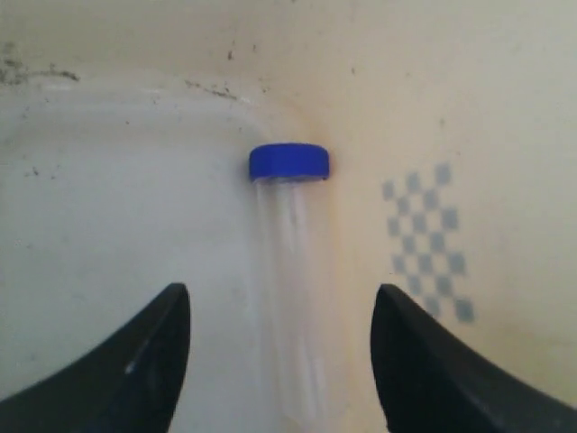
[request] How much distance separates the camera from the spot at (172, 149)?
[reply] The depth is 18.5 cm.
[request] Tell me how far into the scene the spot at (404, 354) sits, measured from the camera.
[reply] Around 8.6 cm.
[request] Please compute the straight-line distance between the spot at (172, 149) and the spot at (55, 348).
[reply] About 8.5 cm apart.
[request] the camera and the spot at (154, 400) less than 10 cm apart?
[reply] Yes
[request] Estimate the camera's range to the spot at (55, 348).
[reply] The spot at (55, 348) sits about 15.9 cm away.
